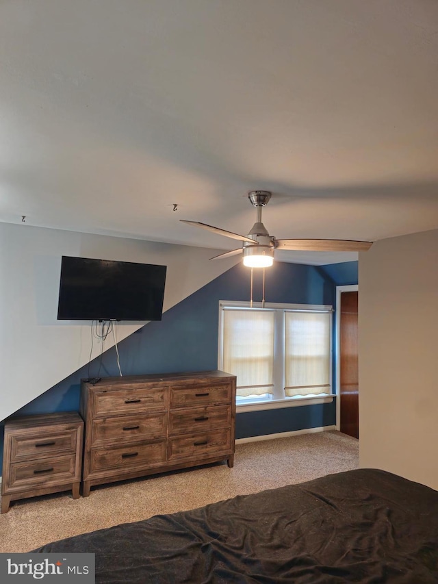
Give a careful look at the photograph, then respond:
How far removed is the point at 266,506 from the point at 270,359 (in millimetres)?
3132

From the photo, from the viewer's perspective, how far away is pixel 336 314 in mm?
5508

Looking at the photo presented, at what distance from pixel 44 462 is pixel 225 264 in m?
2.80

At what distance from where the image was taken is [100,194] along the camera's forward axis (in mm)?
2385

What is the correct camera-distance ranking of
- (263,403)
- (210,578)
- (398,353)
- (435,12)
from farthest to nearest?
(263,403), (398,353), (210,578), (435,12)

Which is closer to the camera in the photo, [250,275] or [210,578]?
[210,578]

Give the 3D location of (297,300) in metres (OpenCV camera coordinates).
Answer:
(1.14, 0.13, 5.21)

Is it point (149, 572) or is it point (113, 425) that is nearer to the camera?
point (149, 572)

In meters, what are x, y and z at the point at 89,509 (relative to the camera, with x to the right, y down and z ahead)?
(-1.10, 1.84, 3.04)

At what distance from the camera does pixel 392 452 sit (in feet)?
11.1

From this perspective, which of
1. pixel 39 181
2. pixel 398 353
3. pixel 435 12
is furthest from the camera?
pixel 398 353

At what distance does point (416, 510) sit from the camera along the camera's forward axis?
1.93m

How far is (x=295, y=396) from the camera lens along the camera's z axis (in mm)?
5195

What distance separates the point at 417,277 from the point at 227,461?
9.04 ft

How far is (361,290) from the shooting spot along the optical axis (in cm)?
377

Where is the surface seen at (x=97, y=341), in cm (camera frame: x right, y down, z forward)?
(-127, 51, 374)

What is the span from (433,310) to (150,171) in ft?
8.72

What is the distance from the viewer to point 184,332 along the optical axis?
4383mm

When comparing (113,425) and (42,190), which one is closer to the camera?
(42,190)

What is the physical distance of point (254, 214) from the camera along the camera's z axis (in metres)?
2.76

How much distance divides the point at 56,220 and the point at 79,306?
81 cm

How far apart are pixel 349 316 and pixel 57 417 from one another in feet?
13.3

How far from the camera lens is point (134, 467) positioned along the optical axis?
11.3 feet
